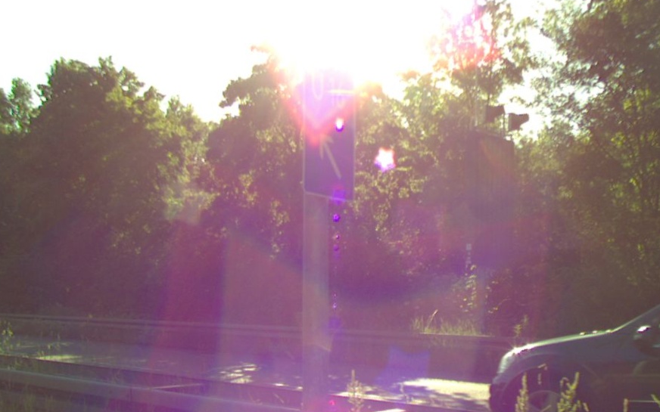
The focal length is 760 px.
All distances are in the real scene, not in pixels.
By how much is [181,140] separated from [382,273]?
683 inches

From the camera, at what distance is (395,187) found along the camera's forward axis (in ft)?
77.3

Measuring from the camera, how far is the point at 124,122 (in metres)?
35.1

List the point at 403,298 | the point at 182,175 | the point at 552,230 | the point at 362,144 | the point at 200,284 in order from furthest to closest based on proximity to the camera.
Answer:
the point at 182,175 > the point at 362,144 > the point at 200,284 > the point at 403,298 > the point at 552,230

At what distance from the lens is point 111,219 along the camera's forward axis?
34217 millimetres

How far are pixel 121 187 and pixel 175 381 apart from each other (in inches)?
1189

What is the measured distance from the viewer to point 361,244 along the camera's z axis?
22.1 meters

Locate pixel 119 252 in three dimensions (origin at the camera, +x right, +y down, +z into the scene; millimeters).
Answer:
(-9293, 2006, 33231)

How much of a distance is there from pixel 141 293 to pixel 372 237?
13920mm

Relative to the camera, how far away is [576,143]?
52147 mm

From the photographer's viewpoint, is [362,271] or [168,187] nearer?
[362,271]

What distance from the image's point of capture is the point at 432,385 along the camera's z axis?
1343cm

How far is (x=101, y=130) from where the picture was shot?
114 feet

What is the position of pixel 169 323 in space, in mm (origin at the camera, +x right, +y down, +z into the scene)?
(-4972, 3558, 23073)

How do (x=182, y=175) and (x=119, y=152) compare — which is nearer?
(x=119, y=152)

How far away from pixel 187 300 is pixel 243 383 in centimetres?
1284

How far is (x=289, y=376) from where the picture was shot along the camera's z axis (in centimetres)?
1451

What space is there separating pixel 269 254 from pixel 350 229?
116 inches

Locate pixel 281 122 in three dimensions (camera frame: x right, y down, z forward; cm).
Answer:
(-148, -242, 2316)

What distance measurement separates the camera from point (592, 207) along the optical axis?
49.8 m

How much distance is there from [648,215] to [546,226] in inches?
87.9

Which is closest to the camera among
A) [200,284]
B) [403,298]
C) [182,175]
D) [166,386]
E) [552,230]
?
[166,386]

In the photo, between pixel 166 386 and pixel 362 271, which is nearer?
pixel 166 386
